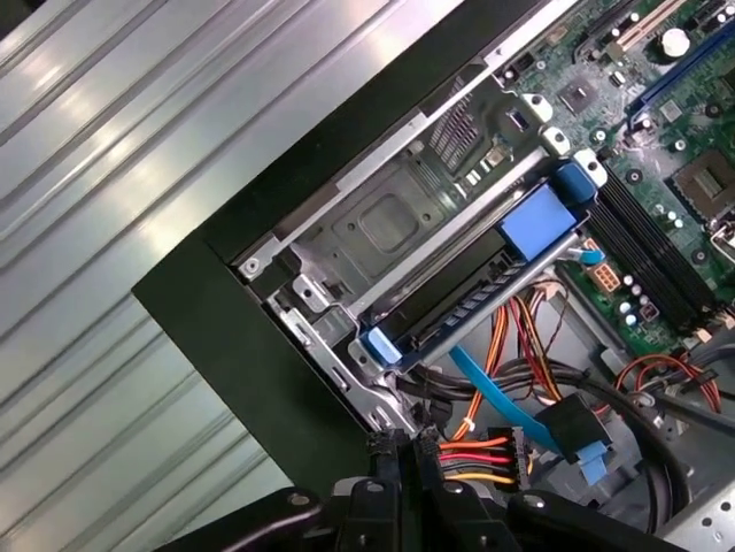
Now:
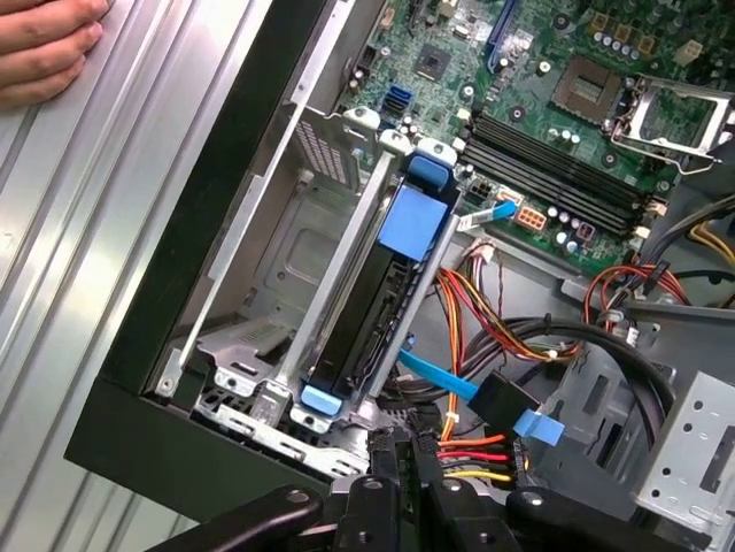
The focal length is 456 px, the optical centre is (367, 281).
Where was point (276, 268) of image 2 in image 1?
[349, 218]
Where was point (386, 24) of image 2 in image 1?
[553, 41]
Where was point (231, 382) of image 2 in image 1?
[307, 293]
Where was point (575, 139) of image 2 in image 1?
[678, 224]
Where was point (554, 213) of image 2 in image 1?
[629, 282]
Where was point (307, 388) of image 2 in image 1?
[375, 329]
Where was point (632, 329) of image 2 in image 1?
[658, 418]
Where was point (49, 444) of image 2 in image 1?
[69, 284]
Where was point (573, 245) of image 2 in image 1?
[632, 319]
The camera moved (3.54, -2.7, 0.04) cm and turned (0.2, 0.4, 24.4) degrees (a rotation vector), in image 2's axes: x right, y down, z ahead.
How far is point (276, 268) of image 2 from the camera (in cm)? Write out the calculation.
In image 1: (349, 218)
Lens distortion: small
Without the rotation = (349, 218) rotated by (-0.2, -0.4, -24.4) degrees = (322, 233)
Shift in x = 322 - 276 = 46 px
Pixels from centre = 322 - 367 = -45 px
Depth = (focal length · move right - pixels from centre · move ahead) / shift = (456 · 3.54 - (-45) · 0.04) / 46 = (1614.24 - (-1.8)) / 46 = 1616.04 / 46 = 35.1 cm
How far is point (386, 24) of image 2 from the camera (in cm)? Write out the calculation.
In image 1: (553, 41)
Lens distortion: small
Without the rotation = (553, 41) rotated by (-0.2, -0.4, -24.4) degrees = (434, -11)
Shift in x = 434 - 386 = 48 px
Pixels from centre = 434 - 367 = 67 px
Depth = (focal length · move right - pixels from centre · move ahead) / shift = (456 · 3.54 - 67 · 0.04) / 48 = (1614.24 - 2.68) / 48 = 1611.56 / 48 = 33.6 cm
